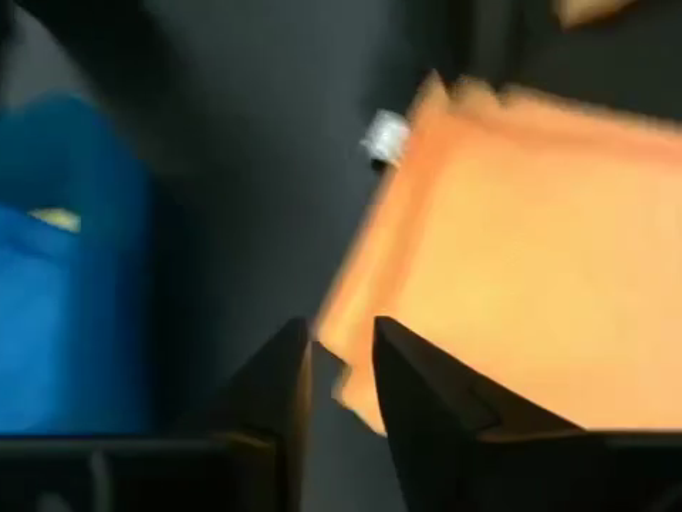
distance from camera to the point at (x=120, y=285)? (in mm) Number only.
220

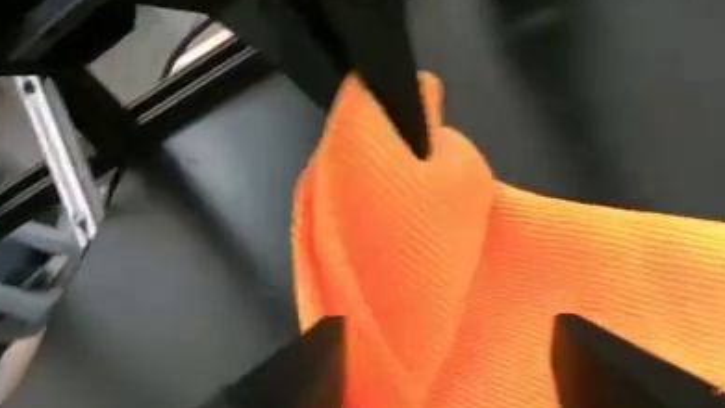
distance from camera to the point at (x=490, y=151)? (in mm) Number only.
265

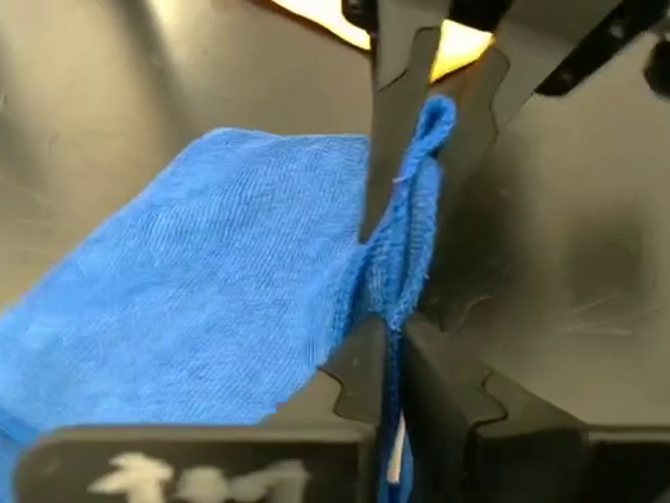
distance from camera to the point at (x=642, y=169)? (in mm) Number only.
169

